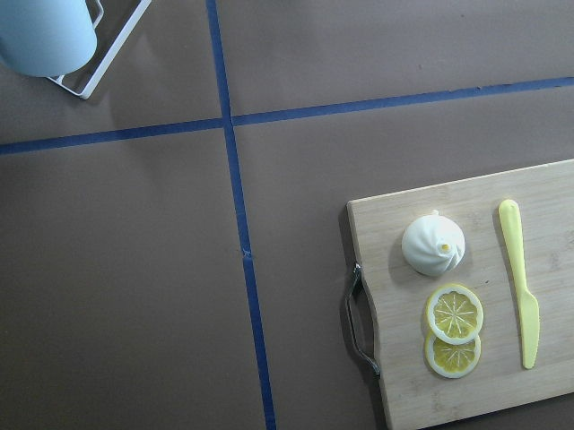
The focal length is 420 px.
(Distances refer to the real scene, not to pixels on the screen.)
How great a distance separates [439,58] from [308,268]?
262 mm

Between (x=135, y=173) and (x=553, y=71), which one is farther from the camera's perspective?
(x=553, y=71)

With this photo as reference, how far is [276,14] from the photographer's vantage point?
431 mm

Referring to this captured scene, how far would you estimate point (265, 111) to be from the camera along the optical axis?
1.404 feet

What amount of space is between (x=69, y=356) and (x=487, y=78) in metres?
0.52

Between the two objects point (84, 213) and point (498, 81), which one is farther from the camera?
point (498, 81)

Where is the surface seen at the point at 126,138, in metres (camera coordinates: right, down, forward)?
(-0.160, -0.079, 0.416)

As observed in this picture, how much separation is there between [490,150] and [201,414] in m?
0.41

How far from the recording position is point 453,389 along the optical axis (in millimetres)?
427

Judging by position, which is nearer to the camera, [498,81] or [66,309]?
[66,309]

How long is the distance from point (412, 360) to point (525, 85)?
31.8 cm

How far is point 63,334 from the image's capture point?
40.7cm

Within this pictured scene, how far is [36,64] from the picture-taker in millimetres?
308

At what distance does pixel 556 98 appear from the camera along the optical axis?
45.3 centimetres

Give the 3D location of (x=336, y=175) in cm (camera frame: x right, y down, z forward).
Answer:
(5.1, -4.4, 43.2)

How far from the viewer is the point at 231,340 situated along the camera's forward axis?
16.57 inches

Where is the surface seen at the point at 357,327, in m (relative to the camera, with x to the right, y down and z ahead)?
(0.073, 0.114, 0.433)

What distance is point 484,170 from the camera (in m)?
0.45

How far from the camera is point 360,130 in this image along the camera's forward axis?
43.5 centimetres

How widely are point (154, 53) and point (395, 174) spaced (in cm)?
27.5

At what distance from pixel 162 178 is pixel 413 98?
10.76 inches
